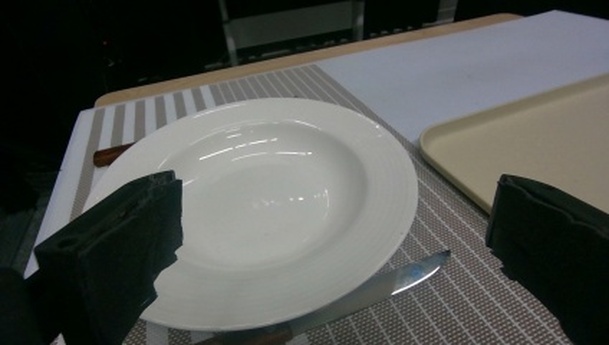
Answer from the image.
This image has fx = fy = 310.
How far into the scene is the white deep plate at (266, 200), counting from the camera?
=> 0.229 m
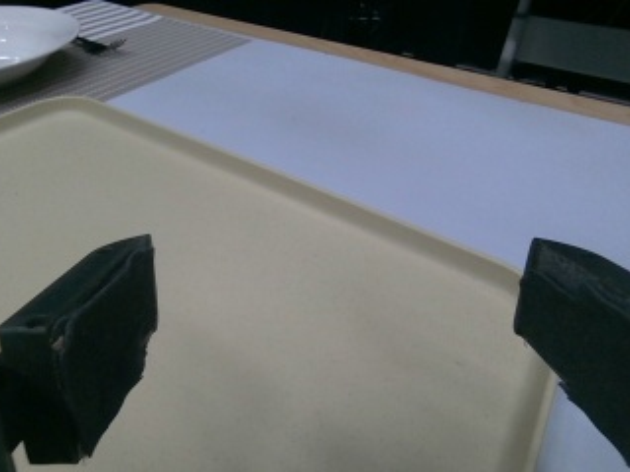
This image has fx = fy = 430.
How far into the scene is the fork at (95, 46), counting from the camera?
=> 0.440 m
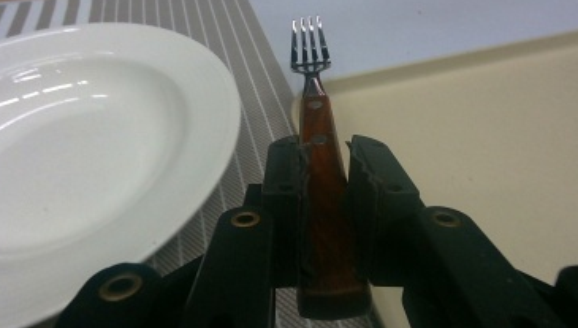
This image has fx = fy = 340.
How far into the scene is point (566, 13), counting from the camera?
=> 0.319 m
